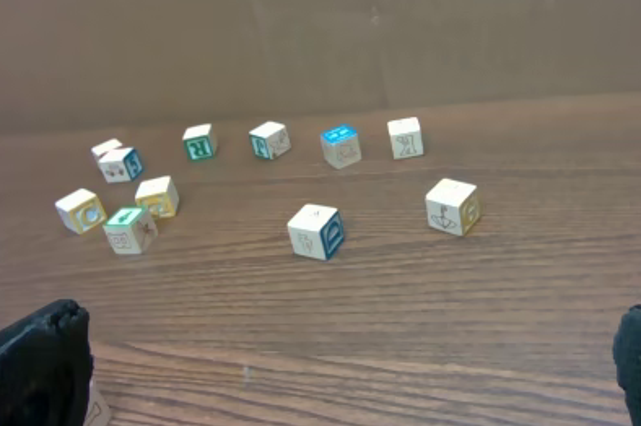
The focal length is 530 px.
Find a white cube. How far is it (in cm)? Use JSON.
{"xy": [454, 205], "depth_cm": 39.5}
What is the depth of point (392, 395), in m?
0.292
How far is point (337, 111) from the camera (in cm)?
68.2
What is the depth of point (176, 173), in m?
0.599
